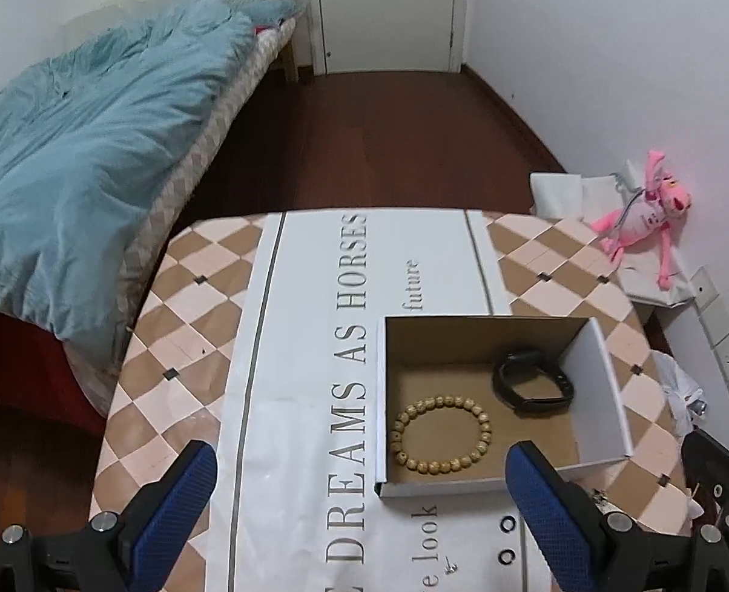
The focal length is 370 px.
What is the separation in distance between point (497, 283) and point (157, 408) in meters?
0.363

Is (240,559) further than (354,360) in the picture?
No

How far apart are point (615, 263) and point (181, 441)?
903mm

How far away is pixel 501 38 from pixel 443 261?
5.832 feet

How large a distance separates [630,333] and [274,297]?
1.276 ft

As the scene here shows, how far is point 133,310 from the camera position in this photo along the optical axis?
0.439 meters

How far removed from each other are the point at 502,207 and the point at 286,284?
1.026 m

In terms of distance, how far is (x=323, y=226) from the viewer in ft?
1.439

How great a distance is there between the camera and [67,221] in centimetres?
31.2

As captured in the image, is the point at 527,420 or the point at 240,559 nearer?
the point at 240,559

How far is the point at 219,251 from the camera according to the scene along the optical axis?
419 mm

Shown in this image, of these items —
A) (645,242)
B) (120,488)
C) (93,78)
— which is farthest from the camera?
(93,78)

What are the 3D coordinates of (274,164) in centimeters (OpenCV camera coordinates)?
(-34.6, -51.9, 136.5)

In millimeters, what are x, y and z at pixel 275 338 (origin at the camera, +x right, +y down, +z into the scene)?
(-84, 39, 341)

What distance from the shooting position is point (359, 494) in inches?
9.93

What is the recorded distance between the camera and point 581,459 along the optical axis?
0.254 m

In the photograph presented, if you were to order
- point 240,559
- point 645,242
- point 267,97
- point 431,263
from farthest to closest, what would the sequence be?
point 267,97, point 645,242, point 431,263, point 240,559

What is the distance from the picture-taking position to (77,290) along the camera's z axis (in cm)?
31.4

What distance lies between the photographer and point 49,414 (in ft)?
1.567

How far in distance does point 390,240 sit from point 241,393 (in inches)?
9.15

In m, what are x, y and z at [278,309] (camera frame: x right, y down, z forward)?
(-0.085, 0.012, 0.363)

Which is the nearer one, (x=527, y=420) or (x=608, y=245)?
(x=527, y=420)

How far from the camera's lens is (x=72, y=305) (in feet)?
1.017
